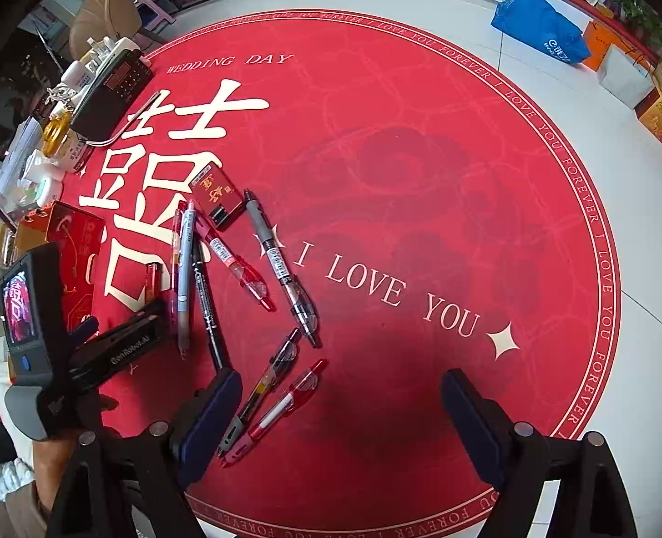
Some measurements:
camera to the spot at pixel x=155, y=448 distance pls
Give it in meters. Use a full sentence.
The distance between the lens and the spot at pixel x=155, y=448 is 0.059 meters.
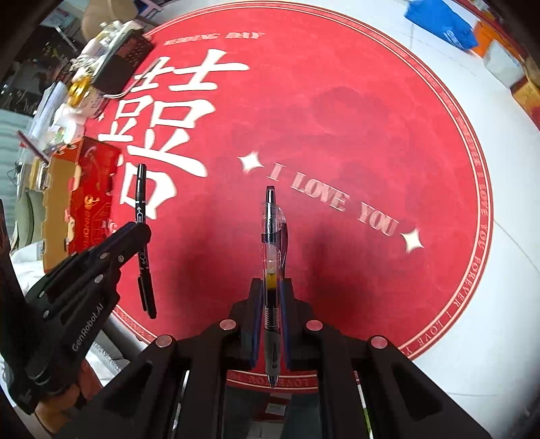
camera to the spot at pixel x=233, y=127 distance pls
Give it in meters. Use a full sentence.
The distance between the lens and the spot at pixel x=233, y=127 is 0.228 meters.
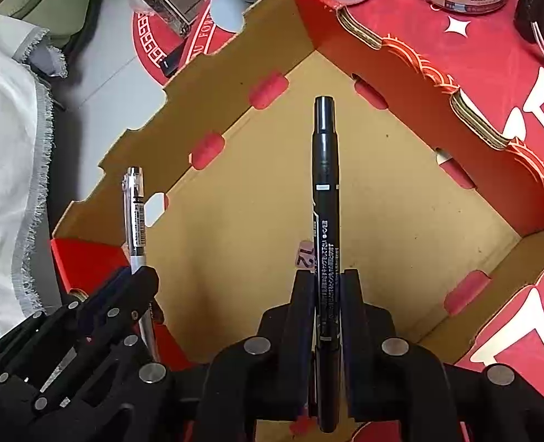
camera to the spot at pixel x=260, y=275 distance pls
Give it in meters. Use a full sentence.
The distance between the lens and the spot at pixel x=260, y=275 is 0.268 meters.
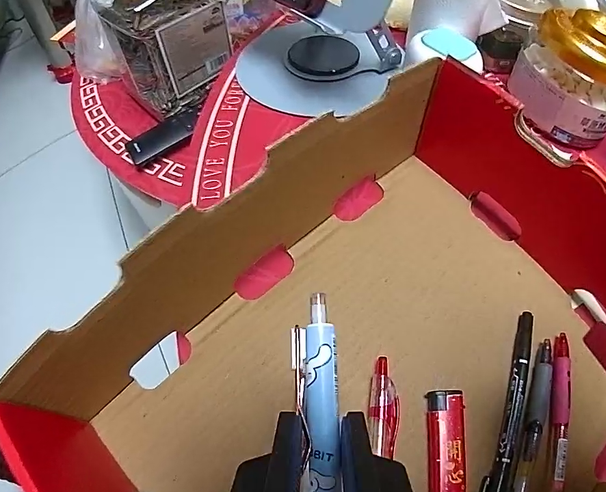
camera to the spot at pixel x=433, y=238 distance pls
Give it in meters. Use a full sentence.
The distance between the lens and the spot at pixel x=433, y=238 is 0.257 meters.
